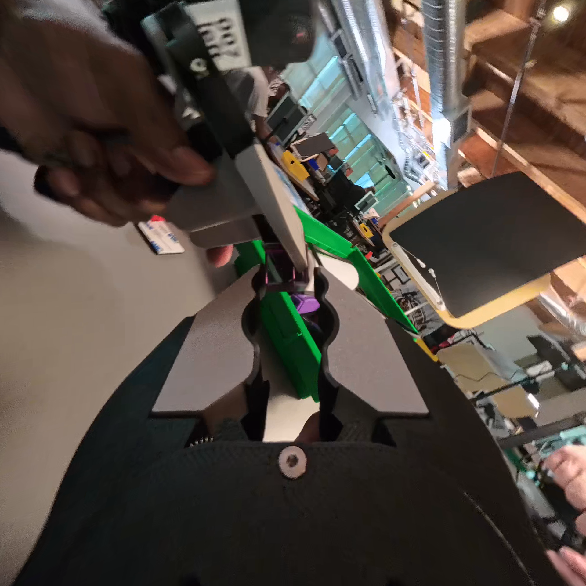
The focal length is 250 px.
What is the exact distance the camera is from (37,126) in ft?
0.396

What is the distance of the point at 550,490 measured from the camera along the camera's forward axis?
102.27 inches

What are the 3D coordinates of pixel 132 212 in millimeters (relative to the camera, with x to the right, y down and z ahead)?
(-99, -50, 152)

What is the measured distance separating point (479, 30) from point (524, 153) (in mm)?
1685

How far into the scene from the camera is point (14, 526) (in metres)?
0.095

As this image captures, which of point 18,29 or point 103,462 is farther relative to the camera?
point 18,29

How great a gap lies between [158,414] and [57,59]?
6.13 inches

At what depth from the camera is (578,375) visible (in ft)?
4.083

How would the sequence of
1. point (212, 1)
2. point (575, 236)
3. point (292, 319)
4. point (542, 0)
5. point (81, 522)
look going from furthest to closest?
point (542, 0) → point (575, 236) → point (292, 319) → point (212, 1) → point (81, 522)

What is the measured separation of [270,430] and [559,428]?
27.34 inches

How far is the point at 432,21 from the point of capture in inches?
99.57

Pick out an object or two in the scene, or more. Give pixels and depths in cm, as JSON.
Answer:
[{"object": "cube", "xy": [279, 274], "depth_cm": 13.3}]

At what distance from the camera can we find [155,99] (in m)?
0.115

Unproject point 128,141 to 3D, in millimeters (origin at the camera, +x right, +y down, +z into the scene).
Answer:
(-87, -80, 130)

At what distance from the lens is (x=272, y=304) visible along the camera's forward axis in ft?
0.859

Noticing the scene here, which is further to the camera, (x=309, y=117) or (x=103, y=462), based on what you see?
(x=309, y=117)

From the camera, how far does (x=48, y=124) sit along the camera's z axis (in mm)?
121

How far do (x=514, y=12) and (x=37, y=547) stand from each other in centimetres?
485.4
